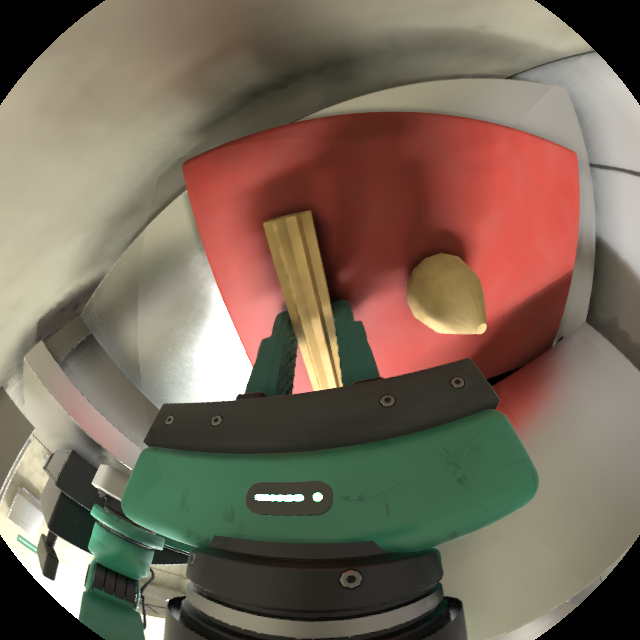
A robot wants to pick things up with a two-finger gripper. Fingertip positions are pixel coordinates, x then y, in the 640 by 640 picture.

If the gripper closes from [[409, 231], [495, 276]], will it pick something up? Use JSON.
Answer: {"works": false, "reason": "slips"}

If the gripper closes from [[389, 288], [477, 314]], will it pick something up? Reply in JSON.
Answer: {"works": true}

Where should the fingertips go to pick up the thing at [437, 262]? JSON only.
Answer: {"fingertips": [[382, 310], [501, 280]]}

